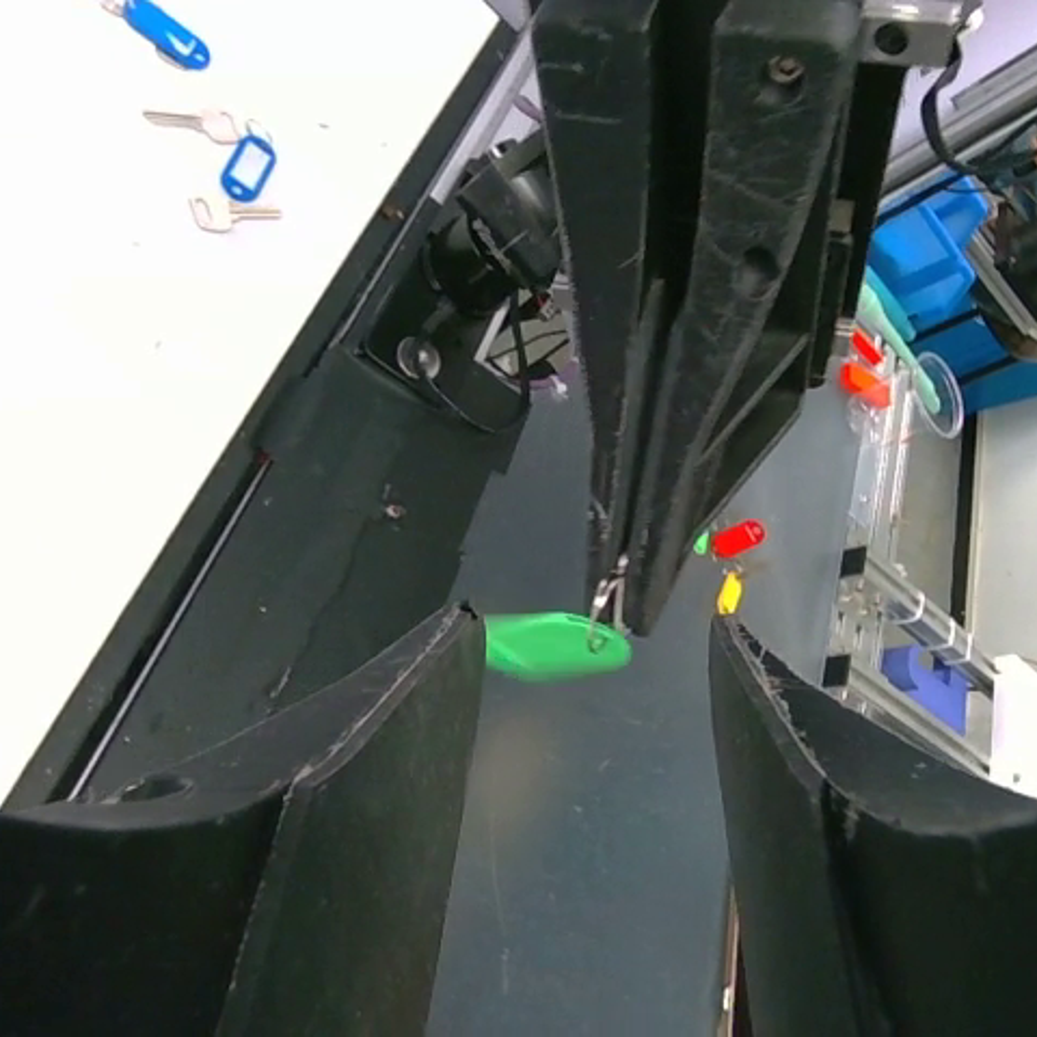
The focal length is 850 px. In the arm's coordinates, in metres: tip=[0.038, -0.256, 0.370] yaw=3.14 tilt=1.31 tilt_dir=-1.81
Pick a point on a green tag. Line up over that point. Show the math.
Green tag: pixel (549, 647)
Going straight down, the gripper lands at: (118, 740)
Gap right in the picture ≈ 0.015 m
Gap up in the picture ≈ 0.003 m
Picture right, in the arm's axes = (cos(yaw), sin(yaw)) = (cos(3.14), sin(3.14)) = (-1.000, 0.002)
Picture up, in the arm's axes = (-sin(yaw), cos(yaw)) = (-0.002, -1.000)
Move = gap right * picture right + gap up * picture up = 0.015 * (-1.000, 0.002) + 0.003 * (-0.002, -1.000) = (-0.015, -0.003) m
Goal = tip + move = (0.038, -0.256) + (-0.015, -0.003) = (0.023, -0.259) m
Length of the move = sqrt((-0.015)^2 + (-0.003)^2) = 0.015 m
Already lined up (within 0.02 m)? 0.015 < 0.02, so yes
